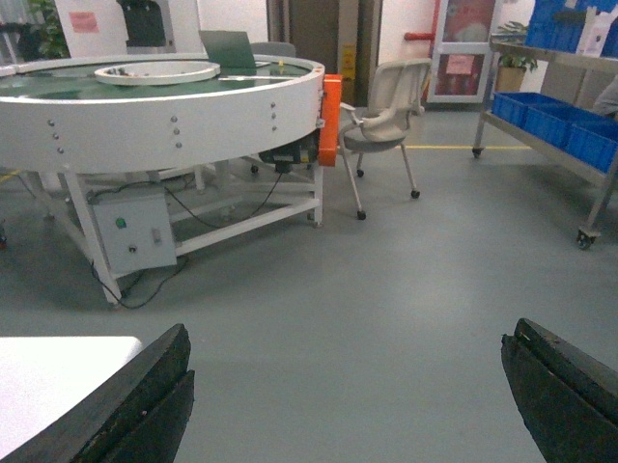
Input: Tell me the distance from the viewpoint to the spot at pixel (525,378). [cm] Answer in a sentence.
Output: Relative to the camera, the spot at pixel (525,378) sits at a depth of 9.5 cm.
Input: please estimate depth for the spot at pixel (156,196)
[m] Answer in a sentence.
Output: The camera is separated from the spot at pixel (156,196) by 1.483 m.
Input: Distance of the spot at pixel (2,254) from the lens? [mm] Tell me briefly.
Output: The depth of the spot at pixel (2,254) is 2035 mm.
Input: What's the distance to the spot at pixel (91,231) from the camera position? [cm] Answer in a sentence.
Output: The distance from the camera to the spot at pixel (91,231) is 144.5 cm.
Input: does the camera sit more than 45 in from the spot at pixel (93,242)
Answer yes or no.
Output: Yes
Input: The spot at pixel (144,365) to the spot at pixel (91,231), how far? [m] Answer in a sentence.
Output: Measured point to point, the spot at pixel (144,365) and the spot at pixel (91,231) are 1.588 m apart.
